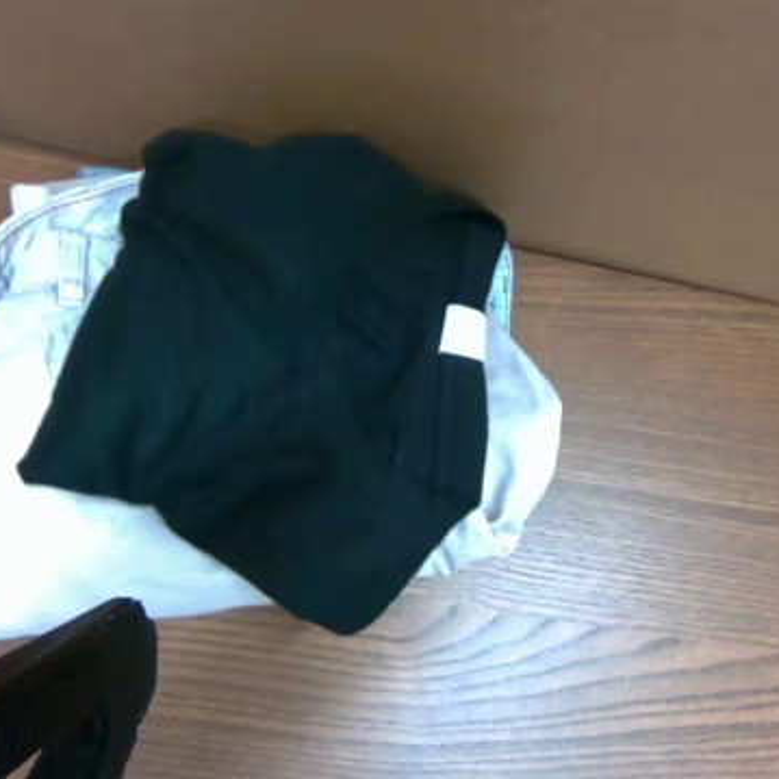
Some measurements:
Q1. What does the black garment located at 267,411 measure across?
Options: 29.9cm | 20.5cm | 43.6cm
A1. 20.5cm

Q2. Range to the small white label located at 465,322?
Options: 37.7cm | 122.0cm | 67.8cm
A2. 37.7cm

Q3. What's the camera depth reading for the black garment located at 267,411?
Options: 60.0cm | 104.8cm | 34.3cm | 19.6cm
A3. 34.3cm

